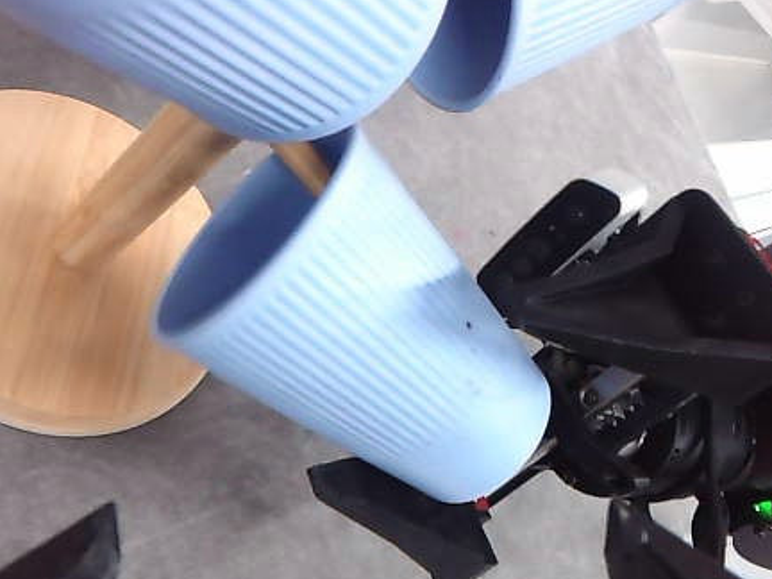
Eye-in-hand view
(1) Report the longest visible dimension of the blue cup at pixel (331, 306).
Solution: About 120 millimeters
